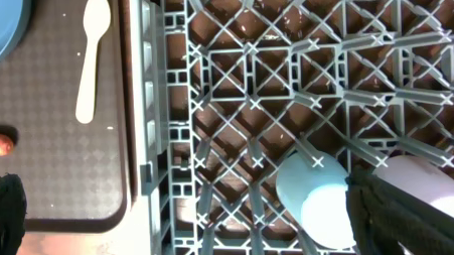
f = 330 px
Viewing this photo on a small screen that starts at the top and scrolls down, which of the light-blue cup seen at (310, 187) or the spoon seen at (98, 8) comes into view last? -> the light-blue cup
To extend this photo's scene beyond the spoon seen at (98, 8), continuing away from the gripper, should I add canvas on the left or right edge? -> left
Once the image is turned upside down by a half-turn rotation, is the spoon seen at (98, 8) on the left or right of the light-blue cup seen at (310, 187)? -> right
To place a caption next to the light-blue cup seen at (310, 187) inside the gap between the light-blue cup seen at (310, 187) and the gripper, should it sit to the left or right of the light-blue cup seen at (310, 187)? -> left
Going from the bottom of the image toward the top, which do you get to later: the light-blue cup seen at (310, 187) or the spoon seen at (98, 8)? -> the spoon
